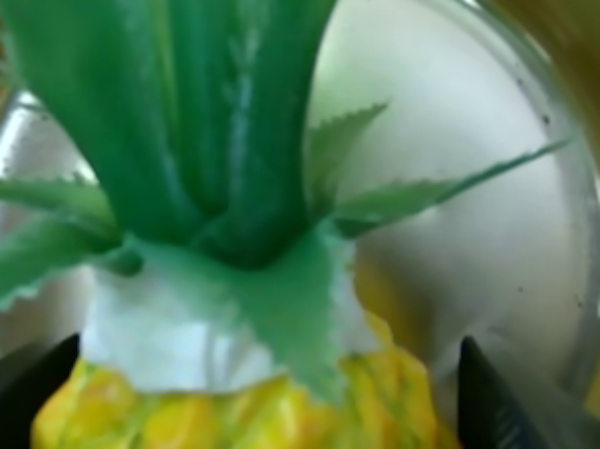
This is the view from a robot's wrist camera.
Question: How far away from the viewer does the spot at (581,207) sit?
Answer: Approximately 5.5 in.

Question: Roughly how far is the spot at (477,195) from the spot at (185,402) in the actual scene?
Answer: Approximately 3.1 in.

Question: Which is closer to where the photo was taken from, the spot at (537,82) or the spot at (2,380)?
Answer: The spot at (2,380).

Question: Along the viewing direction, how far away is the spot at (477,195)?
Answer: Approximately 5.6 in.

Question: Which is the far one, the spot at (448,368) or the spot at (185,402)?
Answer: The spot at (448,368).

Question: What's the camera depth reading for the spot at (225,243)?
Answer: Approximately 3.7 in.

